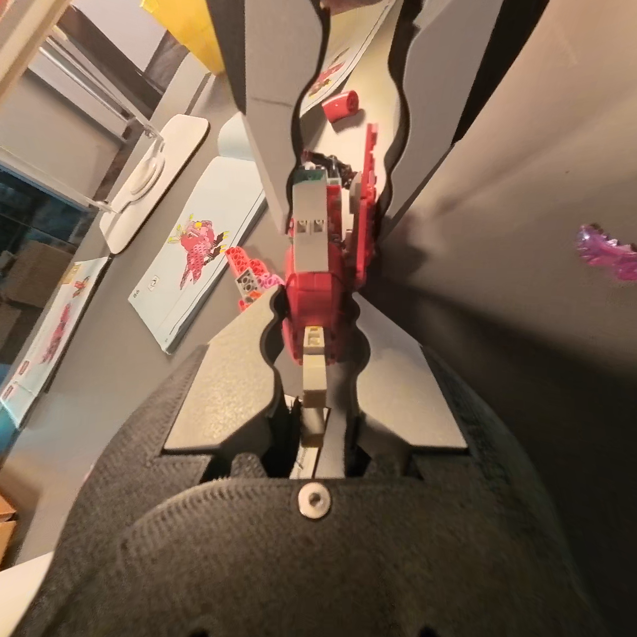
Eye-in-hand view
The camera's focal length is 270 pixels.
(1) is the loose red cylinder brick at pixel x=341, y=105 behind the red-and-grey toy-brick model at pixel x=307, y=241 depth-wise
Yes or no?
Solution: yes
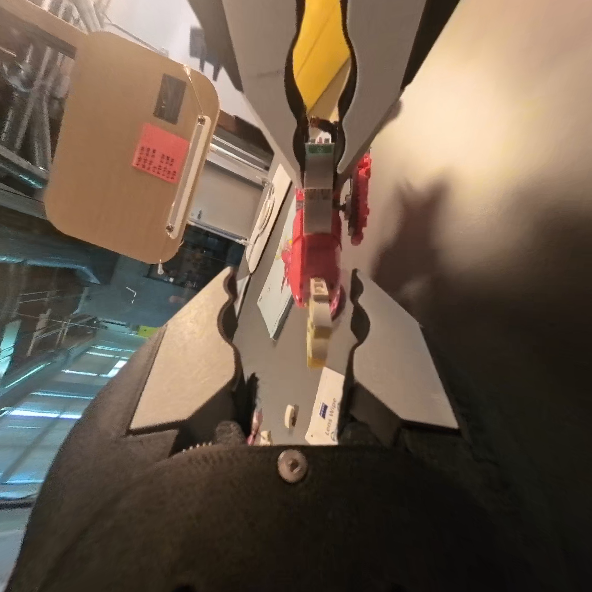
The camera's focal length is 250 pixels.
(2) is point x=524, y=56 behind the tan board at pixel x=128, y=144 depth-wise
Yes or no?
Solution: no
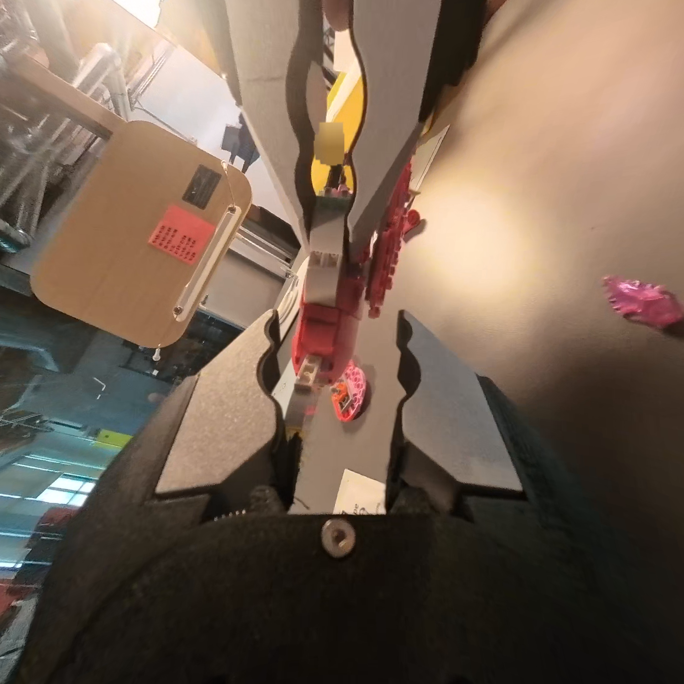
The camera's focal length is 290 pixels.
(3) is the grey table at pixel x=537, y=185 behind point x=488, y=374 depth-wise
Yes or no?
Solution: yes
